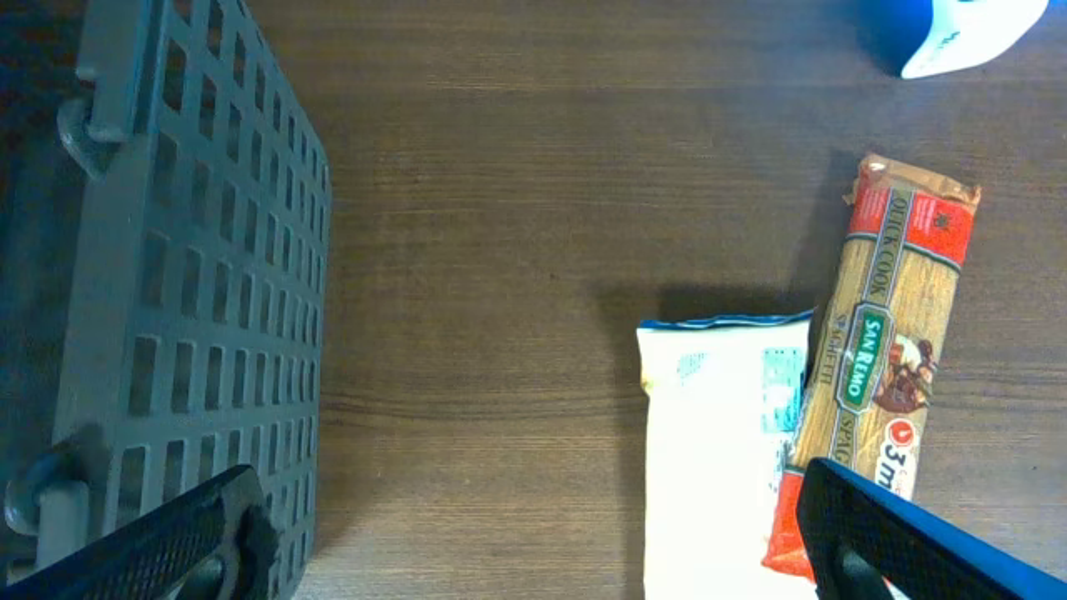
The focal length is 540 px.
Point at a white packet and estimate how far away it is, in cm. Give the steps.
Pixel: (724, 360)
Edges: (647, 457), (787, 455)
Size in pixels = sqrt((787 - 647)**2 + (457 - 455)**2) = 140 px
Physical size ~ 9.6 cm
Distance from the camera = focal length * physical size / size in pixels = 540 * 9.6 / 140 = 37.0 cm
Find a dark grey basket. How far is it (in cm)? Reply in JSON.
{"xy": [190, 167], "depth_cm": 21.3}
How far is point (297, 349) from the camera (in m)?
0.355
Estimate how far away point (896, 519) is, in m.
0.074
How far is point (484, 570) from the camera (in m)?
0.393
